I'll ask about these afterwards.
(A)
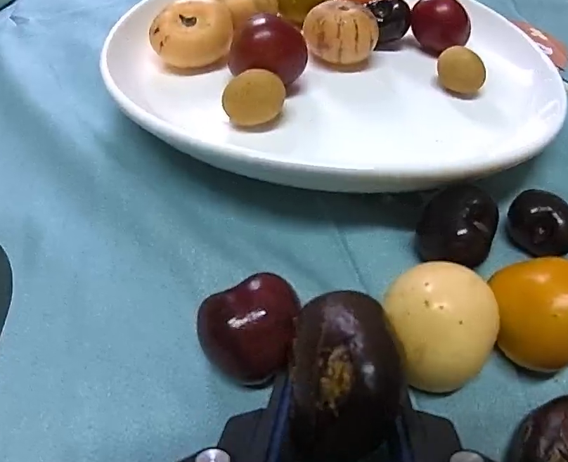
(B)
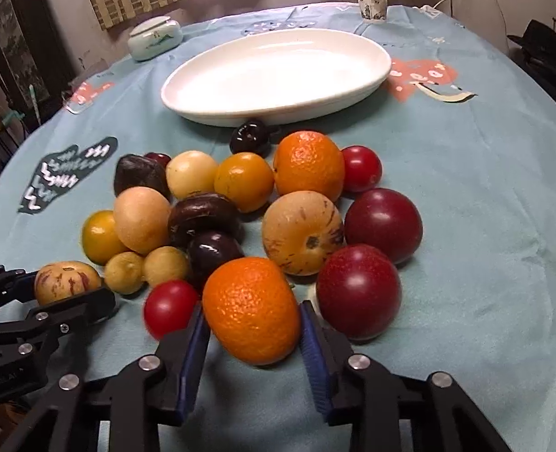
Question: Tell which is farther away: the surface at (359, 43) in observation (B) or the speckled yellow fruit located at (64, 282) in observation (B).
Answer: The surface at (359, 43) in observation (B)

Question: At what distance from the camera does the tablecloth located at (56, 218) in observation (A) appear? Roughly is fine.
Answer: 17 centimetres

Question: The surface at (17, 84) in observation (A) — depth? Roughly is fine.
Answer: 24 centimetres

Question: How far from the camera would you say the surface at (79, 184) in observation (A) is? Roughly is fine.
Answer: 18 centimetres

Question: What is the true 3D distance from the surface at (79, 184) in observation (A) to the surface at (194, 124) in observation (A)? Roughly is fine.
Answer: 6 centimetres

